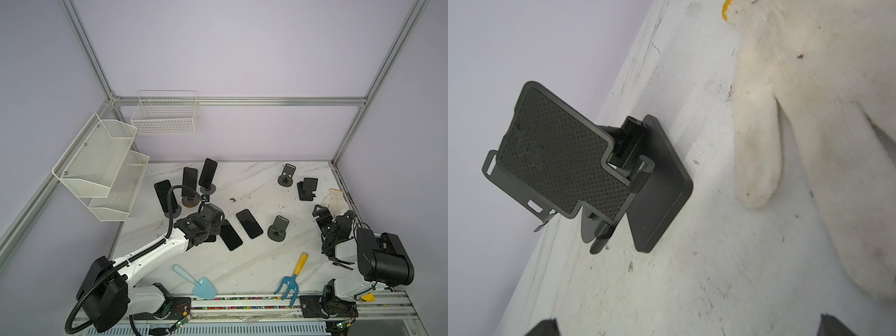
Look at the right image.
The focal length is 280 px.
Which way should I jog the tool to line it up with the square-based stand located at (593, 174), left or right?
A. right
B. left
B
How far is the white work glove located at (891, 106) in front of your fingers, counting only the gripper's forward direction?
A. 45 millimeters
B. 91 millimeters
A
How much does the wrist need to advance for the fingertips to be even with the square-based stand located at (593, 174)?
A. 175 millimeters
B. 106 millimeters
B
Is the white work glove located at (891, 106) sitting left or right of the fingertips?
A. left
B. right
B
